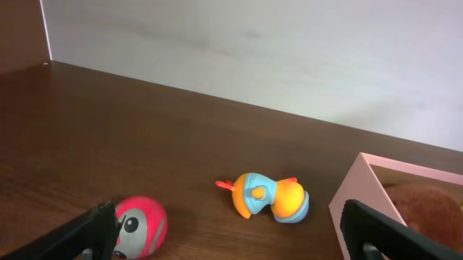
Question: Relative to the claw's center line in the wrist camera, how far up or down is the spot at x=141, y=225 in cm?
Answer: down 9.7 centimetres

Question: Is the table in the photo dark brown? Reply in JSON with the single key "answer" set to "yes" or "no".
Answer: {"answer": "yes"}

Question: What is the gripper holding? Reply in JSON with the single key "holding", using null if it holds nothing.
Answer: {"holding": null}

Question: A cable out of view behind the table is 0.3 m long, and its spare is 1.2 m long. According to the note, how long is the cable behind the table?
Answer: The cable behind the table is 0.3 m long.

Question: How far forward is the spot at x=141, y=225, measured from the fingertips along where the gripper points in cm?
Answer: ~8.0 centimetres

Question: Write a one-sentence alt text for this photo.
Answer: Colorful soft toys and a pink-sided box on a dark wooden table, with gripper fingers at the lower edges.

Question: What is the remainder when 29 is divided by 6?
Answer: The remainder is 5

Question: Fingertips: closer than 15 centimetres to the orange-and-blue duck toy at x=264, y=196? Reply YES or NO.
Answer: NO

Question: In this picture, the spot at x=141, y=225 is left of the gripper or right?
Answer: left

